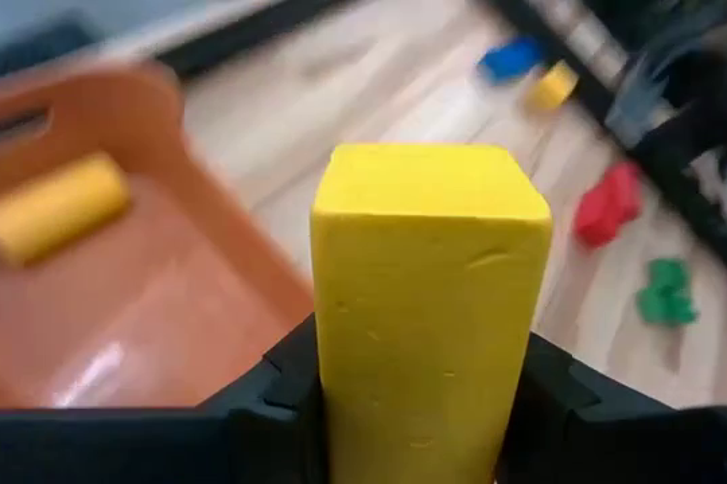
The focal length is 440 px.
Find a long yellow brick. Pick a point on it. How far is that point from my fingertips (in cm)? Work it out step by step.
Where the fingertips would meet: at (401, 322), depth ≈ 11.0 cm
Long yellow brick: at (427, 303), depth ≈ 5.1 cm
Ahead = object depth - fingertip depth = 5.1 - 11.0 = -5.9 cm
Right of the fingertips ≈ -0.2 cm
Down from the fingertips ≈ -1.2 cm
Straight-line distance = sqrt(ahead^2 + right^2 + down^2) = sqrt((-5.9)^2 + (-0.2)^2 + (-1.2)^2) = 6.0 cm
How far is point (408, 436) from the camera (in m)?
0.061
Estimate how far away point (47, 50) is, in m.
0.255
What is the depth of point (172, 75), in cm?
28.0
